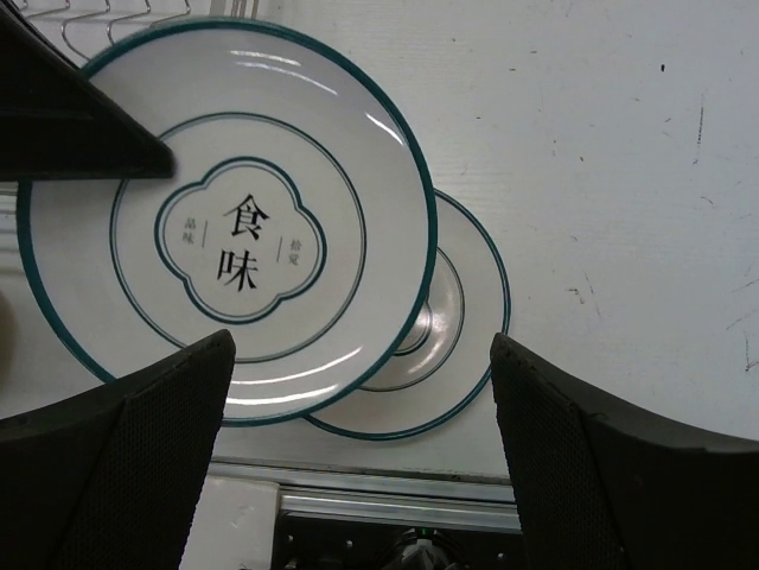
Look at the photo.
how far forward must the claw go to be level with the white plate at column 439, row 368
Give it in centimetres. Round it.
Roughly 8 cm.

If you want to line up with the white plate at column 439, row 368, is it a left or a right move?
Right.

